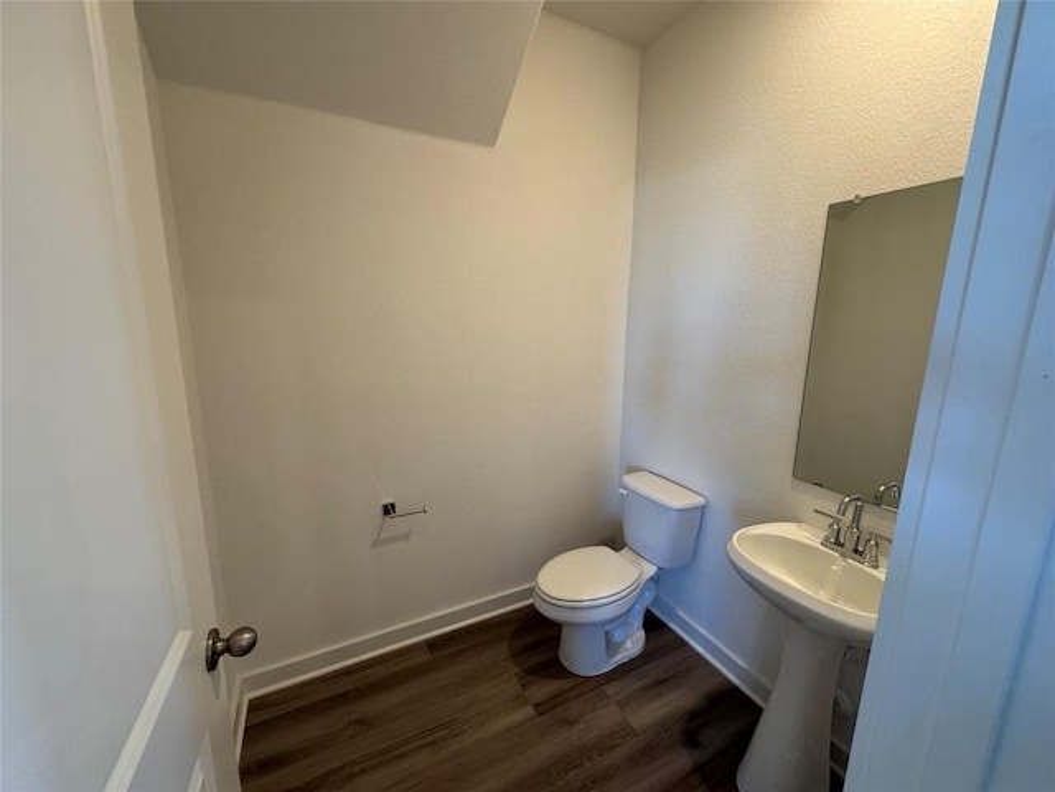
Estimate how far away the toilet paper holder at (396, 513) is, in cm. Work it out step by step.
Edge pixels: (380, 510), (427, 510)
Physical size ≈ 20.3 cm
Size in pixels = 427 − 380 = 47 px
Focal length ≈ 400 px
Depth = focal length × physical size / size in pixels = 400 × 20.3 / 47 = 172.8 cm
